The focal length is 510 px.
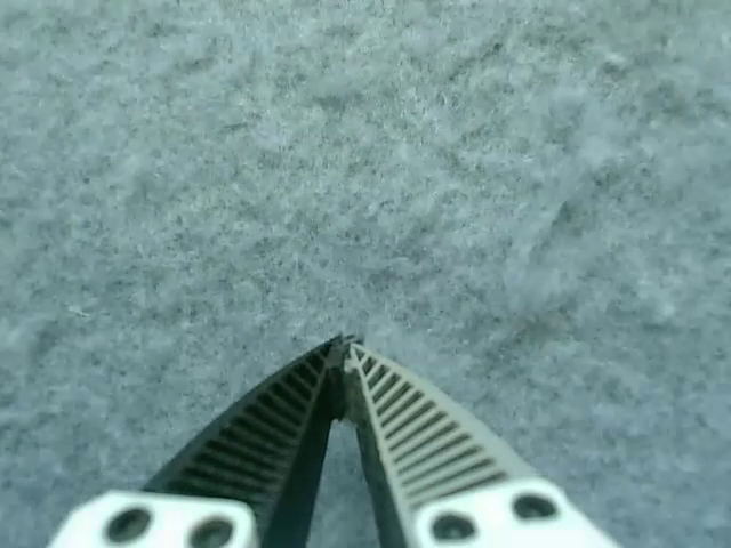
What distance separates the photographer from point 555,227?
147 mm

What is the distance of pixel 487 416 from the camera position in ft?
0.454

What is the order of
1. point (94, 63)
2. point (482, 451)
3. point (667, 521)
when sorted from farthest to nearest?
point (94, 63) > point (667, 521) > point (482, 451)

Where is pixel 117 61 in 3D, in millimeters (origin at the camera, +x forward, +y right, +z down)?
(159, -76, -65)

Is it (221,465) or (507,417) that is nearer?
(221,465)

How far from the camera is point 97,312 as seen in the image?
14.5cm

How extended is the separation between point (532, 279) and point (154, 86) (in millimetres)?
126

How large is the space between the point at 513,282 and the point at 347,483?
0.071 meters

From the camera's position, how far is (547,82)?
15.5cm

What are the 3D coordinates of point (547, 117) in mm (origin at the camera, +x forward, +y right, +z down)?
(153, 54, -47)

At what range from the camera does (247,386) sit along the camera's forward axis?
140 millimetres

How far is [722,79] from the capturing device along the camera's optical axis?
6.07 inches

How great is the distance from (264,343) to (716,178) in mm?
137

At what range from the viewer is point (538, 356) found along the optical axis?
0.141 m

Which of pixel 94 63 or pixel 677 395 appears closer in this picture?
pixel 677 395

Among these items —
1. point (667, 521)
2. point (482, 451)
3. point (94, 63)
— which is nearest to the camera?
point (482, 451)

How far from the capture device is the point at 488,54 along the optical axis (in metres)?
0.157

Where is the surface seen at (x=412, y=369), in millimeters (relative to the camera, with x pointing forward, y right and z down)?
(141, 13, 26)

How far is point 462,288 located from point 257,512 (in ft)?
0.279

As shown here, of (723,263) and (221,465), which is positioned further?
(723,263)

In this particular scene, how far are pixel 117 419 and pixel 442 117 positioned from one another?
125 millimetres

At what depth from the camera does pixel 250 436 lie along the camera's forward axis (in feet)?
0.313
